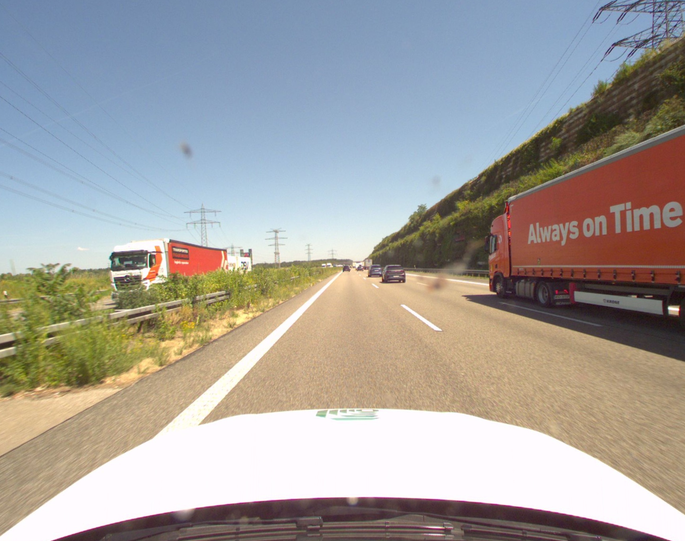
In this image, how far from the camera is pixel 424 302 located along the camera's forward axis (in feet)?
50.3

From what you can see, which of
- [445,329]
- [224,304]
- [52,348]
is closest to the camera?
[52,348]

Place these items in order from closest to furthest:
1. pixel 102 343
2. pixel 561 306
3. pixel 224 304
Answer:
pixel 102 343 → pixel 561 306 → pixel 224 304

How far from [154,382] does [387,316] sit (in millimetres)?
7444

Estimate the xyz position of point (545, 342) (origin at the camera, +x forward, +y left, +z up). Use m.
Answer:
(7.26, -3.80, -1.32)

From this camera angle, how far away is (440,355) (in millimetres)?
6449

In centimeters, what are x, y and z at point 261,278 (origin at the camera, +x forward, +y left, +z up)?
(1964, 413, -41)

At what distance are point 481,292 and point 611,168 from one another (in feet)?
35.1

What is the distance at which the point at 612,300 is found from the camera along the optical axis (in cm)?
954

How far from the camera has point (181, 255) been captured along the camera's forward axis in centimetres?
2866

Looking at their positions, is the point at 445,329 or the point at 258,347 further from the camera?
the point at 445,329

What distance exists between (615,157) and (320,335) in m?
8.07

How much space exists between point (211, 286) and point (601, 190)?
10.8 meters

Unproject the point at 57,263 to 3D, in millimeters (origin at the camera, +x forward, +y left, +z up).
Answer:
(7060, 5238, 131)

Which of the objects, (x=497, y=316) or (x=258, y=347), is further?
(x=497, y=316)

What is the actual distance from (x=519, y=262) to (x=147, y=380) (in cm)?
1329

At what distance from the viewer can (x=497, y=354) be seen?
21.1 ft

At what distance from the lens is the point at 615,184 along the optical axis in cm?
918

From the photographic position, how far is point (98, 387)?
5.07m

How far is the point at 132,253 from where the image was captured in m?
25.2

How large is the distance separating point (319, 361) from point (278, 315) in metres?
6.19

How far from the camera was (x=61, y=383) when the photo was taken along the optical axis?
17.1 feet

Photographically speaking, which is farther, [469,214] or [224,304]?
[469,214]
